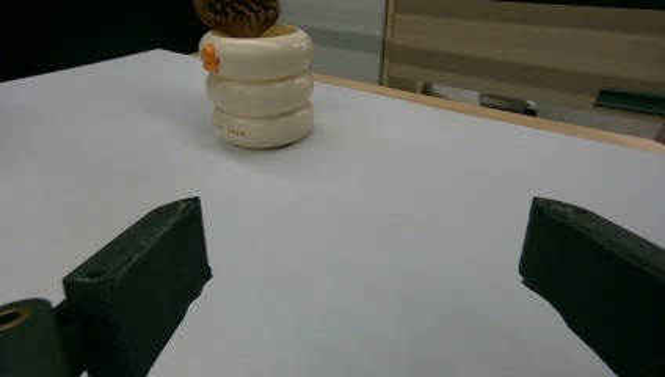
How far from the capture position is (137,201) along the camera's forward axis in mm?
261

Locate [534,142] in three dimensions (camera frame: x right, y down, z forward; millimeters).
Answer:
(207, -47, 348)

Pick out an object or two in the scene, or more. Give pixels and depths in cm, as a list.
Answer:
- cup (259, 87): 29.4 cm

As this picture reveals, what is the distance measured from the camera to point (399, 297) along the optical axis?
7.52 inches

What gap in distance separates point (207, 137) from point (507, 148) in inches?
11.93

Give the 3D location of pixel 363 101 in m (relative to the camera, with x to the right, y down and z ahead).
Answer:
(0.040, -0.112, 0.440)

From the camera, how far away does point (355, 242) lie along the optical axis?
0.227 meters

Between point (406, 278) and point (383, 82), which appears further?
point (383, 82)

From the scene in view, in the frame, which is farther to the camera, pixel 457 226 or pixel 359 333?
pixel 457 226

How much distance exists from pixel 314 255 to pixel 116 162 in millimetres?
217

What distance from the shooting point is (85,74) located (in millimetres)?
524

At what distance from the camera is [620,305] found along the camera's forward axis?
0.066 meters

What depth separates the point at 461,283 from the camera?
199 millimetres

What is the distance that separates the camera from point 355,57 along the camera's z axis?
1556mm

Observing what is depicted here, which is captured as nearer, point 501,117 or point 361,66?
point 501,117

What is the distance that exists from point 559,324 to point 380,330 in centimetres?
9.4

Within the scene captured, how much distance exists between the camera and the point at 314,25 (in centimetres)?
159.0

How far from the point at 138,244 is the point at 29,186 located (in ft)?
0.978
